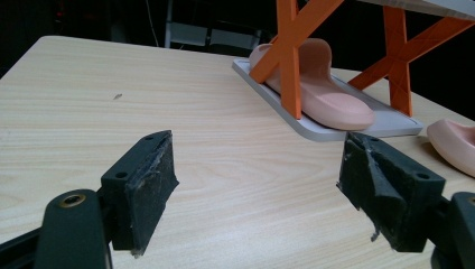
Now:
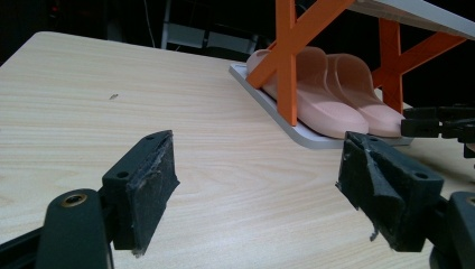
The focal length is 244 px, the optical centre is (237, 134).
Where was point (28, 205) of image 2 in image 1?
[38, 204]
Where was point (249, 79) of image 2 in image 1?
[252, 73]
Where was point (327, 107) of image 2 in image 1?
[332, 98]
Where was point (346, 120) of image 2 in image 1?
[352, 111]
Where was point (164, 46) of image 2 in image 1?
[167, 45]
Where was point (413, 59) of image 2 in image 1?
[420, 47]
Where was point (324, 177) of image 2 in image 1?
[330, 169]
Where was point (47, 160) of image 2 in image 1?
[55, 160]
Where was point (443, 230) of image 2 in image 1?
on the gripper
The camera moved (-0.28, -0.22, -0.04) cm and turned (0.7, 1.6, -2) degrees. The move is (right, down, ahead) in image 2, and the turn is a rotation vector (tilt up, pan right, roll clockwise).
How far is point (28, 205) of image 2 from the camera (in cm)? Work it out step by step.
Same point in image 1: (38, 204)
Lens distortion: small
Without the rotation = (38, 204) rotated by (-0.7, -1.6, 2) degrees = (23, 202)
Parallax in x = 23 - 28 = -5 px, too small to triangulate
Estimated depth ≈ 14.4 cm
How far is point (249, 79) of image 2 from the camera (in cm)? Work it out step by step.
Same point in image 1: (252, 73)
Lens distortion: small
Without the rotation = (252, 73) rotated by (-0.7, -1.6, 2) degrees = (247, 77)
Parallax in x = 247 - 249 = -2 px, too small to triangulate
Estimated depth ≈ 39.6 cm
